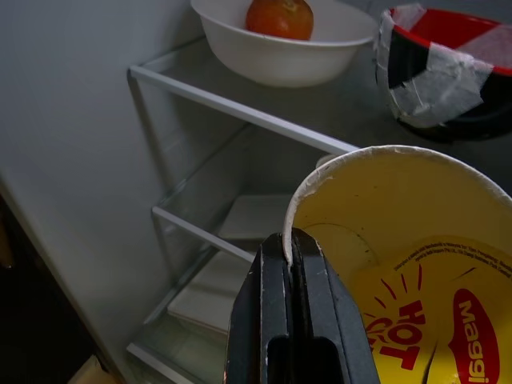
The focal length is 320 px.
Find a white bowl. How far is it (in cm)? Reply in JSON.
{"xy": [280, 49], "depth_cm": 23.2}
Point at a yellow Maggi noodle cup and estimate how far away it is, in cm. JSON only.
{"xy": [400, 240], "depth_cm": 14.1}
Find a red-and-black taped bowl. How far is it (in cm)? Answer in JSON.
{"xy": [448, 65], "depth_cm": 19.0}
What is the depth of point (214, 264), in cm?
55.4
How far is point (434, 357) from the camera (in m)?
0.124
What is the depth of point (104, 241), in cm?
35.6
